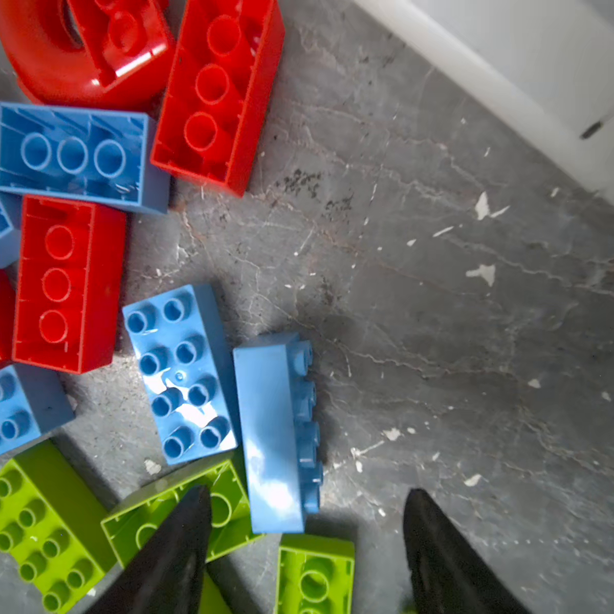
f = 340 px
If the gripper wants to steer clear of the blue brick seen at (14,406), which way should it move laterally?
1: right
2: left
1: right

What's the horizontal direction, as seen in this image, that the lime green studded plastic brick seen at (38,506) should be moved to line up with the gripper?
1: right
2: left
1: right

Judging by the image, which way, down or up, should the blue brick seen at (14,406) go to reach the lime green studded plastic brick seen at (38,506)?
1: up
2: down
2: down

